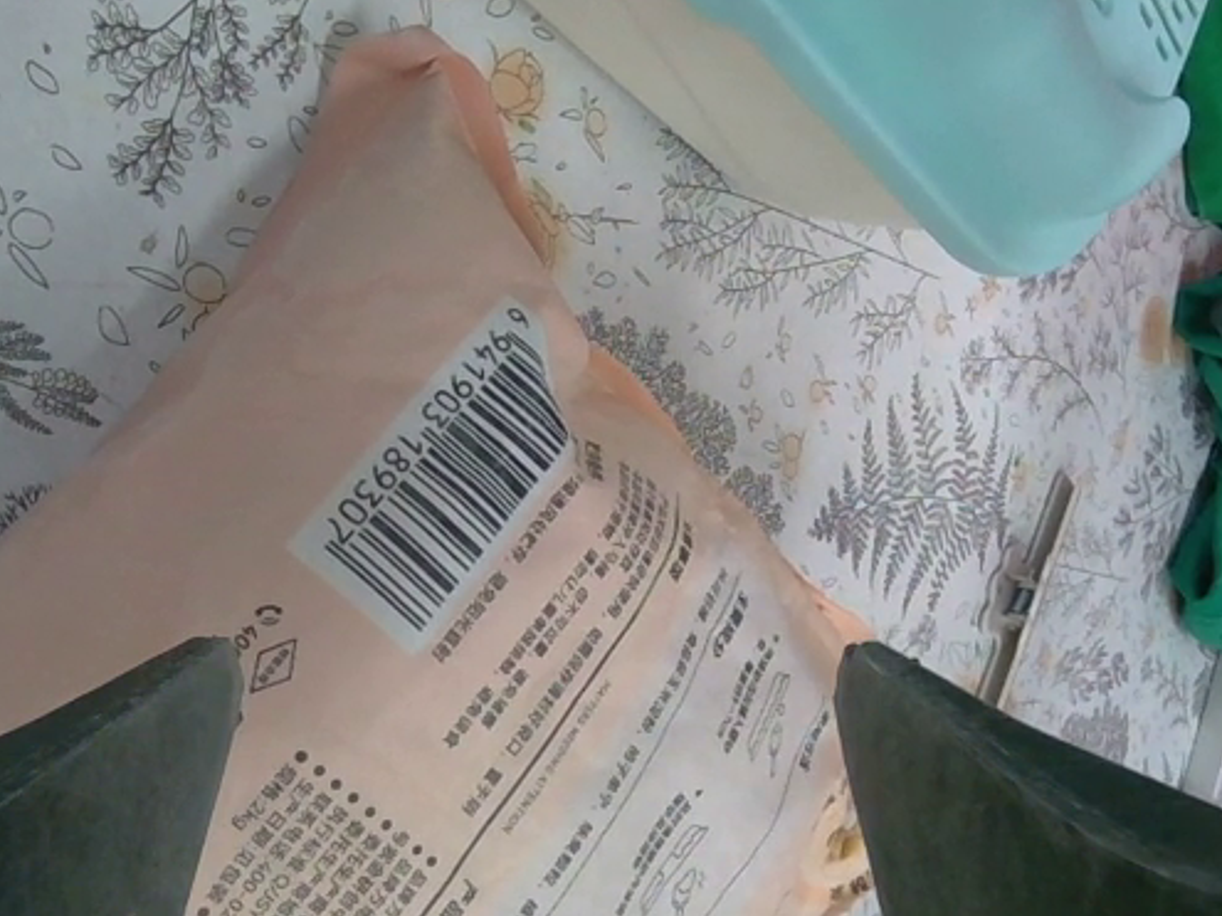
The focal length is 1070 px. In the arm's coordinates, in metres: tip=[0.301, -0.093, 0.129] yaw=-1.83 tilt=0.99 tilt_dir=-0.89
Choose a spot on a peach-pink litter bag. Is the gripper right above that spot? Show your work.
Peach-pink litter bag: at (398, 497)
Where the gripper would land: (343, 598)
Error right in the image ≈ 0.013 m
Error up in the image ≈ 0.017 m
Image right, in the arm's axes = (cos(yaw), sin(yaw)) = (cos(-1.83), sin(-1.83)) = (-0.256, -0.967)
Image up, in the arm's axes = (-sin(yaw), cos(yaw)) = (0.967, -0.256)
Move = error right * image right + error up * image up = 0.013 * (-0.256, -0.967) + 0.017 * (0.967, -0.256) = (0.013, -0.017) m
New position = tip + move = (0.301, -0.093) + (0.013, -0.017) = (0.314, -0.110) m
Length of the move = sqrt(0.013^2 + (-0.017)^2) = 0.021 m
Lined up (within 0.02 m)? 0.021 >= 0.02, so no
